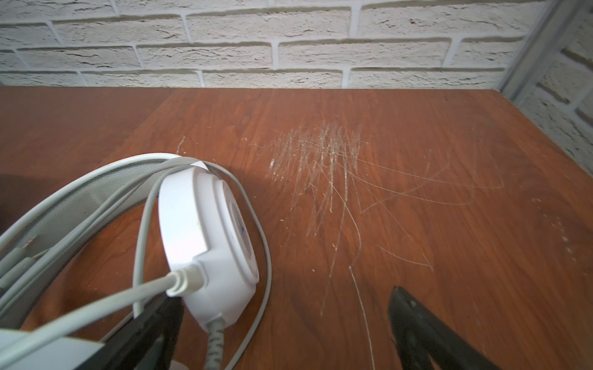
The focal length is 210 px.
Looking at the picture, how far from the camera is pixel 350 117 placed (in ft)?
1.070

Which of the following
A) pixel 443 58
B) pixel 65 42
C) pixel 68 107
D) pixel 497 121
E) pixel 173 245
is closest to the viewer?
pixel 173 245

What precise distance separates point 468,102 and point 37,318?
56.4 cm

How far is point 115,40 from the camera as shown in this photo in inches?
17.37

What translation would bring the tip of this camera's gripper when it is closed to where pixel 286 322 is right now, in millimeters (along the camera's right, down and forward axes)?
(3, 49, 61)

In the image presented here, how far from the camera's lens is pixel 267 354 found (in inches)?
5.64

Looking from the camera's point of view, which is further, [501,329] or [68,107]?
[68,107]

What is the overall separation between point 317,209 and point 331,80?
1.006 feet

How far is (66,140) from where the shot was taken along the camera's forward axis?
0.339 meters

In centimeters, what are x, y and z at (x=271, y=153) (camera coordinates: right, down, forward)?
(-1.7, -3.4, 28.3)

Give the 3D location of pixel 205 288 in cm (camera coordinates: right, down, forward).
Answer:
(-3.9, 5.0, 10.3)

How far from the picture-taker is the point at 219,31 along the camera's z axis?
1.310ft

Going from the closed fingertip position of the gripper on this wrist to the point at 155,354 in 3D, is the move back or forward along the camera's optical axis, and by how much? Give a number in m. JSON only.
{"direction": "back", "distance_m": 0.017}

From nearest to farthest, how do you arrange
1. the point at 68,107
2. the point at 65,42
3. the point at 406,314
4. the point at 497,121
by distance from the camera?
the point at 406,314, the point at 497,121, the point at 68,107, the point at 65,42

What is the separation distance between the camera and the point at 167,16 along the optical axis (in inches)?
15.63

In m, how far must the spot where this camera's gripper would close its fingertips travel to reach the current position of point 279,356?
0.079

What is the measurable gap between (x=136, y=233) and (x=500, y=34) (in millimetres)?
584

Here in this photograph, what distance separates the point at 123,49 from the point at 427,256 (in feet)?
2.087

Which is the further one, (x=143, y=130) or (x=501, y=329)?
(x=143, y=130)

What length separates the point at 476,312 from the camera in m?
0.151

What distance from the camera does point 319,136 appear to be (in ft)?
0.985

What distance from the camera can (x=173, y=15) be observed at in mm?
394

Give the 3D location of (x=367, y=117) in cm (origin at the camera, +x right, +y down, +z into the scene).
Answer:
(12.9, -9.2, 32.3)

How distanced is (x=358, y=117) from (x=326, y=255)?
22.4 cm

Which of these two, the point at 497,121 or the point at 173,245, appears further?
the point at 497,121

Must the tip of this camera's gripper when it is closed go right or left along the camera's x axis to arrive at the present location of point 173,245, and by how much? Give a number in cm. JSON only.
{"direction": "left", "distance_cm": 5.5}
